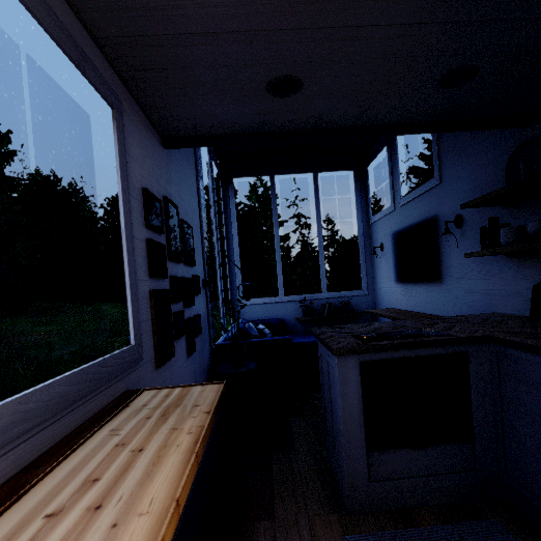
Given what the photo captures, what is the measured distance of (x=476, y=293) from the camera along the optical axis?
3.30 meters

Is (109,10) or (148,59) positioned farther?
(148,59)

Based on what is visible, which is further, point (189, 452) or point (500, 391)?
point (500, 391)

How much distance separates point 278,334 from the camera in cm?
611

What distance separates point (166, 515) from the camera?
2.03 feet

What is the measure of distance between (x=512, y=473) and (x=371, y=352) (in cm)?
110

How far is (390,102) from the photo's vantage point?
7.19 ft

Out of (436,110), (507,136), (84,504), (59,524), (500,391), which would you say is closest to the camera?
(59,524)

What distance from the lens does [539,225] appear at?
87.9 inches

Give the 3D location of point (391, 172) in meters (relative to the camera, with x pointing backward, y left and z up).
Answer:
(-5.23, -1.89, 1.51)

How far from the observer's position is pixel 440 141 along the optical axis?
3816 millimetres

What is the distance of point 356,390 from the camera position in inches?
79.3

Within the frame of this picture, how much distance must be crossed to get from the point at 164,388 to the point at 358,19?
1836mm

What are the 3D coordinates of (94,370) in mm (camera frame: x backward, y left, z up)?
(-1198, 635, -366)

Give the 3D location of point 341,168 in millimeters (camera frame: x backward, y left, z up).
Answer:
(-6464, -1370, 1938)

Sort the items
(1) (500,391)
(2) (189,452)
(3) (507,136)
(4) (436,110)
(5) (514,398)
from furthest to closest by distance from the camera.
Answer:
(3) (507,136), (4) (436,110), (1) (500,391), (5) (514,398), (2) (189,452)

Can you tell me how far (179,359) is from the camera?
2.41 m

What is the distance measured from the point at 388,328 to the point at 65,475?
233 cm

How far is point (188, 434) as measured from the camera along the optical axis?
977 mm

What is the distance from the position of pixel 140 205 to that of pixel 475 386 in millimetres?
2307

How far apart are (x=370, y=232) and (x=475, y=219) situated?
316cm

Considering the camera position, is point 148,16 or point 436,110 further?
point 436,110

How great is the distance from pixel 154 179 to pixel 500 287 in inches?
119
